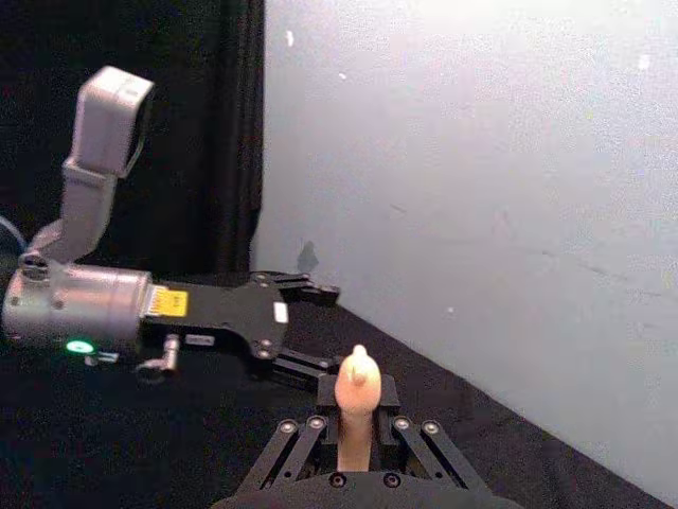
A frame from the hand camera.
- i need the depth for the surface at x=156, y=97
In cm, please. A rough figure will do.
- about 78 centimeters
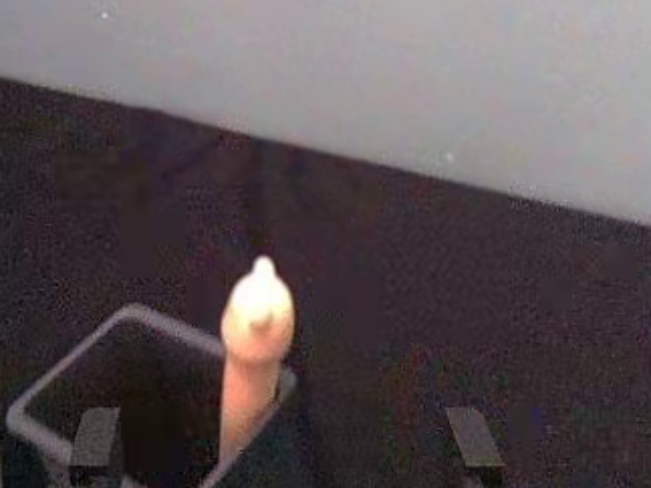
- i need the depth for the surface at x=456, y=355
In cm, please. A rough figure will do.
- about 39 centimeters
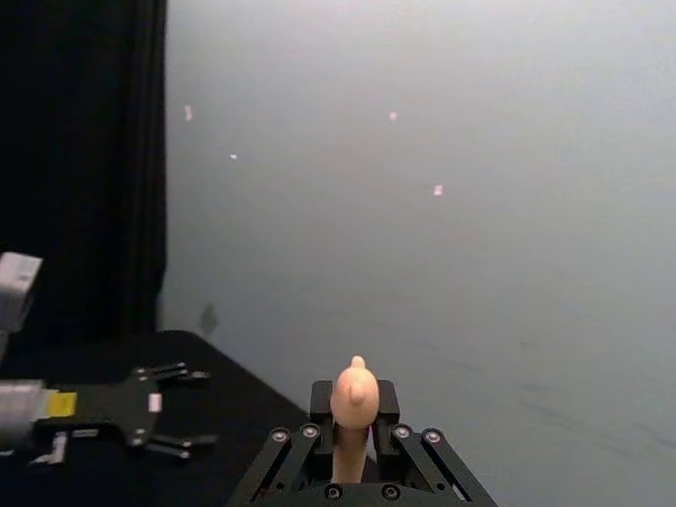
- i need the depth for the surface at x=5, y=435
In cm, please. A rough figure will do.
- about 35 centimeters
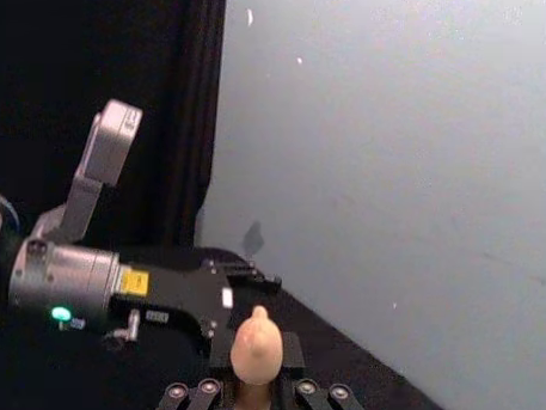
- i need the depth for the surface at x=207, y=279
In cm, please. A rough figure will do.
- about 40 centimeters
